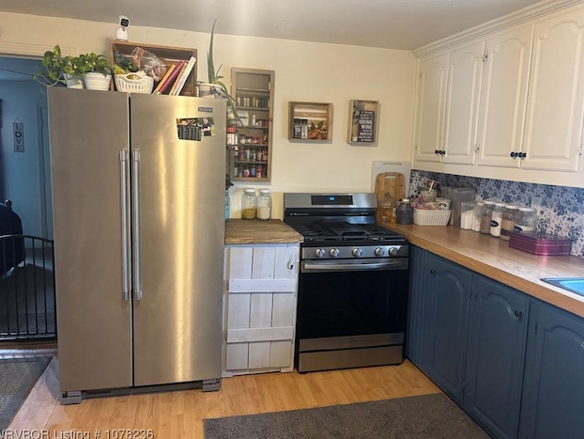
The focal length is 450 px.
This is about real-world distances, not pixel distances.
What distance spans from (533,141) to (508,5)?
0.72 meters

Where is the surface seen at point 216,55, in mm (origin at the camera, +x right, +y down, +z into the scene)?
(-518, -1121, 3113)

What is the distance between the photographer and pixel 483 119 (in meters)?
2.75

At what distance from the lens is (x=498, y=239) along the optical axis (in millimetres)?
2823

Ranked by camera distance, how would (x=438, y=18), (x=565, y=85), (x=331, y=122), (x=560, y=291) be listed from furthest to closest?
(x=331, y=122) → (x=438, y=18) → (x=565, y=85) → (x=560, y=291)

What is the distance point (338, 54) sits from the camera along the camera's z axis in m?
3.33

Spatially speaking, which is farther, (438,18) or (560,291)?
(438,18)

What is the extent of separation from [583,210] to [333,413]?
173 cm

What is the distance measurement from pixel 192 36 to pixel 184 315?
1.85 meters

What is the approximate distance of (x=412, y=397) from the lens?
2.62 meters

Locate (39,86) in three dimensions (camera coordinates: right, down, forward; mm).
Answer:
(-3091, -1635, 5554)

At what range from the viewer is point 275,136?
3.28 metres

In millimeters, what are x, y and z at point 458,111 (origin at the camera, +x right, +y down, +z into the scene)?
(1094, -709, 2983)

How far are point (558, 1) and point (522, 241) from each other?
1.21 m

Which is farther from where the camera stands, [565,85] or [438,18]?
[438,18]

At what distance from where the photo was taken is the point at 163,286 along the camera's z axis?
2.45m

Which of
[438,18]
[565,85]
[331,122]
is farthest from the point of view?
[331,122]

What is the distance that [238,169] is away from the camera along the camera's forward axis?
127 inches

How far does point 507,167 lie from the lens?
256cm

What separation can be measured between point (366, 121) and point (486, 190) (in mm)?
986

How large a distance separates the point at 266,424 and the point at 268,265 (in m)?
0.87

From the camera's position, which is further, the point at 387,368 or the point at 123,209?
the point at 387,368

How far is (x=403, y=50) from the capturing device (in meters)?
3.44
